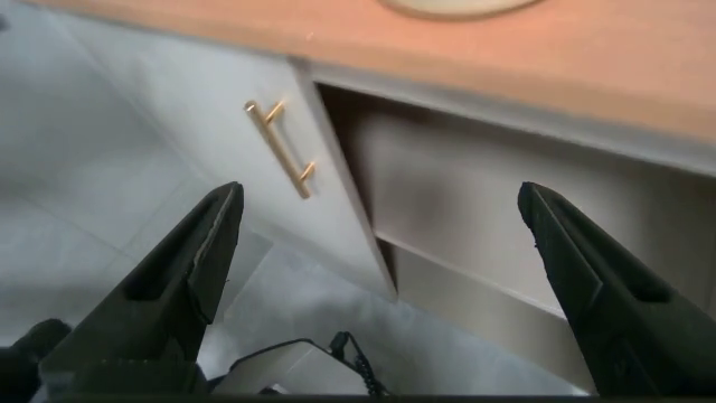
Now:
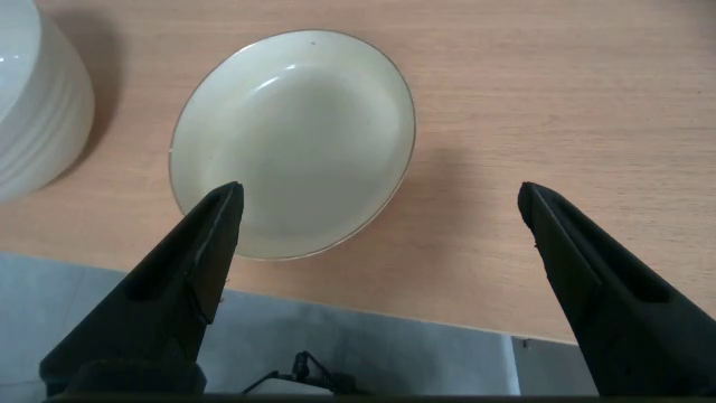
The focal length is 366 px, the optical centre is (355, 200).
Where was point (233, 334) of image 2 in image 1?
[278, 299]
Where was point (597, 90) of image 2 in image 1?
out of view
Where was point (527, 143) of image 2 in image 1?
out of view
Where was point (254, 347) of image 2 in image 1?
[293, 319]
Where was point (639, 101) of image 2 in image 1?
out of view
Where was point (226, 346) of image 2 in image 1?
[268, 309]
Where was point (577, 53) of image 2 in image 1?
out of view
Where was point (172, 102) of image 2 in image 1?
out of view
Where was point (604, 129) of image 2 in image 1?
out of view
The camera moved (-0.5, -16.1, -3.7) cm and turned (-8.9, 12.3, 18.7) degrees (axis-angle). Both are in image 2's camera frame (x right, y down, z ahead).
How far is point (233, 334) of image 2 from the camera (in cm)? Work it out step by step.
In image 1: (278, 299)
Lens distortion: small
With the camera's turn undone = (278, 299) rotated by (8.9, -12.3, -18.7) degrees = (225, 278)
Shift in y = 278 - 334 = -56 px
Pixels from centre = 278 - 200 = 78 px
Depth = (focal length × move down - pixels from centre × move ahead) / shift = (366 × (-16.1) - 78 × (-3.7)) / (-56) = (-5892.6 - (-288.6)) / (-56) = -5604 / (-56) = 100.1 cm
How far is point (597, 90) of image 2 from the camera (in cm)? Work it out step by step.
In image 1: out of view, so can't triangulate
Depth by eye ≈ 21.0 cm
